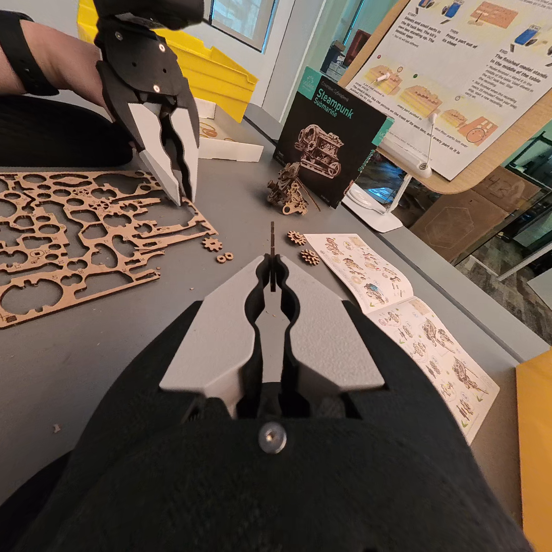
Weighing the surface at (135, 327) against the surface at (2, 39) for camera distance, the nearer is the surface at (135, 327).
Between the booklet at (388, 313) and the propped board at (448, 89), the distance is 394 mm.
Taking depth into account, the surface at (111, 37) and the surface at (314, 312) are 303 mm apart.
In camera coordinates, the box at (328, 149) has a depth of 441 mm.
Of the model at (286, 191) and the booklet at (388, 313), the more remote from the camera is the model.
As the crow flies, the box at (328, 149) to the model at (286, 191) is 160 mm.
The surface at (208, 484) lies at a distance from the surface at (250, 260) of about 240 mm.
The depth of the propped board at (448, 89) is 386 mm.
